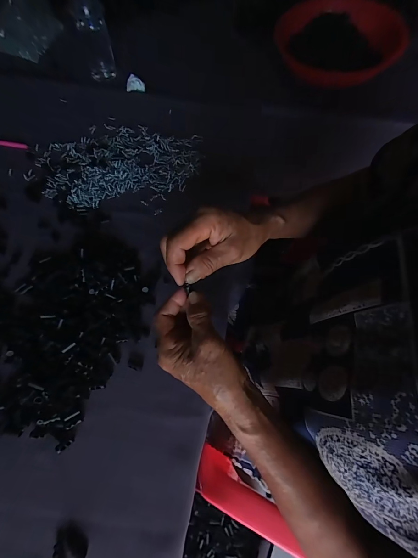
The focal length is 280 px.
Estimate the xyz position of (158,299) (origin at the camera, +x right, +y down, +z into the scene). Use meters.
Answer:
(-0.071, 0.026, 0.373)

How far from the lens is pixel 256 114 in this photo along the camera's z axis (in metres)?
0.573

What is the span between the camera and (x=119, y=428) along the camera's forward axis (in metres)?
0.317

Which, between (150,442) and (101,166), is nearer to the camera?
(150,442)

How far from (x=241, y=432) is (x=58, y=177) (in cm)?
47.0

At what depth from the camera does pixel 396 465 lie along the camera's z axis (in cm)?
17.5

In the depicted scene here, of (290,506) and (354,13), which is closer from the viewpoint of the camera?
(290,506)

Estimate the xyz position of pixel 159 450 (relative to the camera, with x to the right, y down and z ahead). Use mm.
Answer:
(-56, 187, 311)

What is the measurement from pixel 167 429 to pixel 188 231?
0.226m

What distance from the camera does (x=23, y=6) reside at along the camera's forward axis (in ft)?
1.879

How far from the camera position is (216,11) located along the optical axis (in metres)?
0.674

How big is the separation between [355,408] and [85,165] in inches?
19.77

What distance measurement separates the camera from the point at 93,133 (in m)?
0.511

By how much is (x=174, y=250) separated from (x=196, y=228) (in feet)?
0.092

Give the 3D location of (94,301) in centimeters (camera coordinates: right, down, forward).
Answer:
(-15.1, 2.7, 35.7)

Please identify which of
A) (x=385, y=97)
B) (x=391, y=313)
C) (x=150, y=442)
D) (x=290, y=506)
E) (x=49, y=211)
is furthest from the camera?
(x=385, y=97)

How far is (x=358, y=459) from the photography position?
7.74 inches

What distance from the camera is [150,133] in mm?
506

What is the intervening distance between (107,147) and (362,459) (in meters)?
0.546

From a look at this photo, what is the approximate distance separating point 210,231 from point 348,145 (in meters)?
0.467

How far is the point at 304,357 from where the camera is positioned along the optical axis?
0.907ft

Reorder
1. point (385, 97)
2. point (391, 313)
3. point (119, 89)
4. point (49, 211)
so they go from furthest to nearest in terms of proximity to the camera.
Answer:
point (385, 97) → point (119, 89) → point (49, 211) → point (391, 313)

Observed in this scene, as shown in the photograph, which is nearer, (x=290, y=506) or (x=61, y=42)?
(x=290, y=506)
